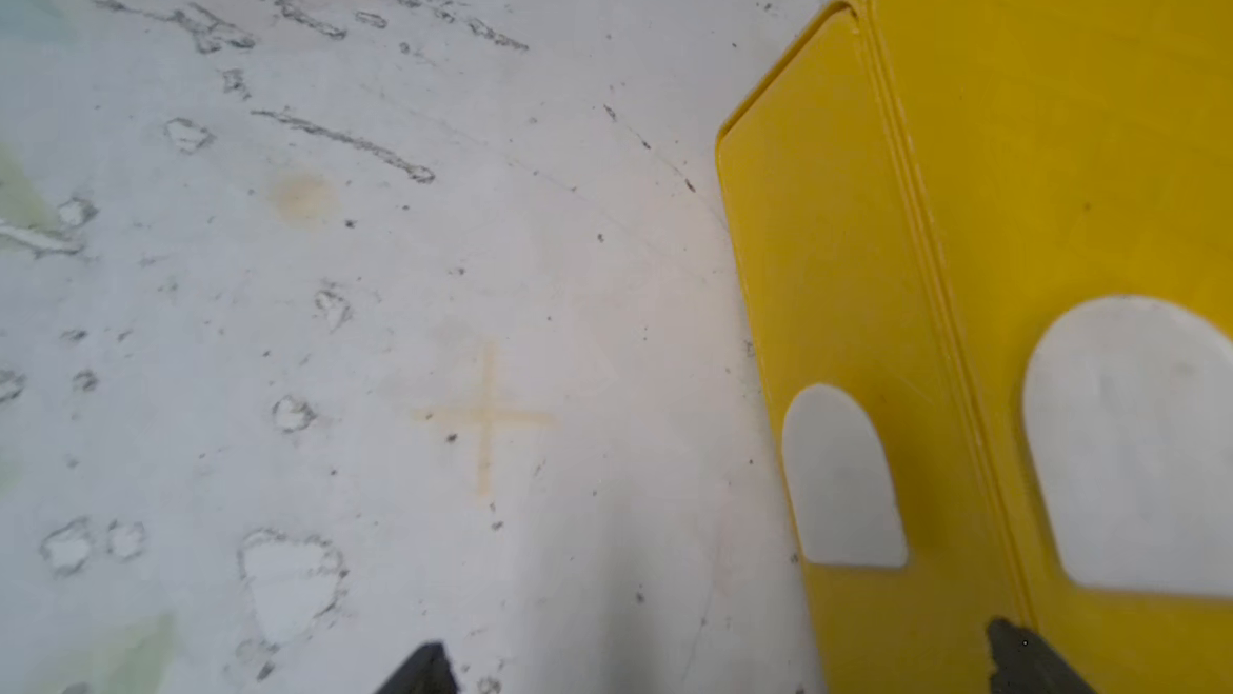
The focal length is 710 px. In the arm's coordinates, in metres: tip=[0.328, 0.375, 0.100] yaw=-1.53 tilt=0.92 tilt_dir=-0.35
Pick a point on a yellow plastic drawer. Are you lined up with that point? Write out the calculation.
Yellow plastic drawer: at (1144, 118)
Where the gripper would land if it went straight down: (549, 610)
Gap right in the picture ≈ 0.045 m
Gap up in the picture ≈ 0.067 m
Picture right, in the arm's axes = (cos(yaw), sin(yaw)) = (cos(-1.53), sin(-1.53)) = (0.041, -0.999)
Picture up, in the arm's axes = (-sin(yaw), cos(yaw)) = (0.999, 0.041)
Move = gap right × picture right + gap up × picture up = 0.045 × (0.041, -0.999) + 0.067 × (0.999, 0.041) = (0.069, -0.042) m
Target = tip + move = (0.328, 0.375) + (0.069, -0.042) = (0.397, 0.333) m
Distance to move = √(0.069² + (-0.042)²) = 0.081 m
Lined up (within 0.02 m)? 0.081 ≥ 0.02, so no
